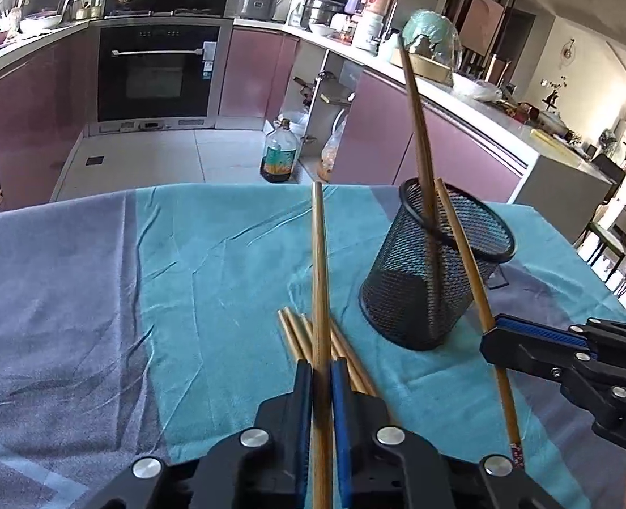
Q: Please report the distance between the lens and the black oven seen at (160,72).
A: approximately 1847 mm
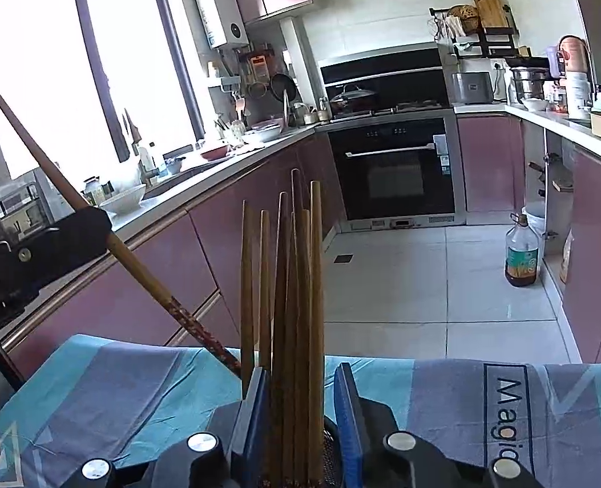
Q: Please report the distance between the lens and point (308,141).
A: approximately 2229 mm
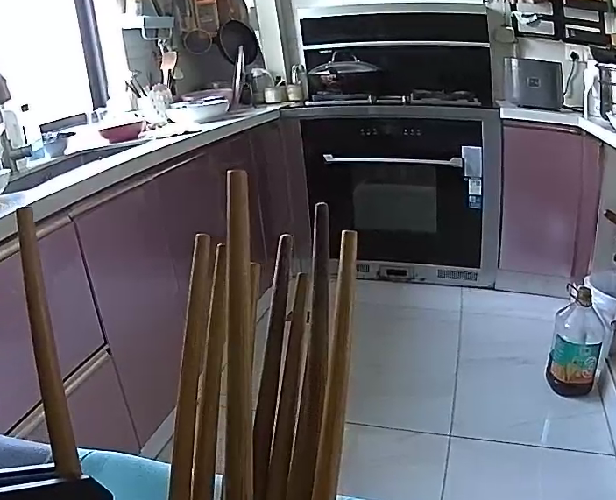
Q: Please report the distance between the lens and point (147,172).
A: approximately 1354 mm
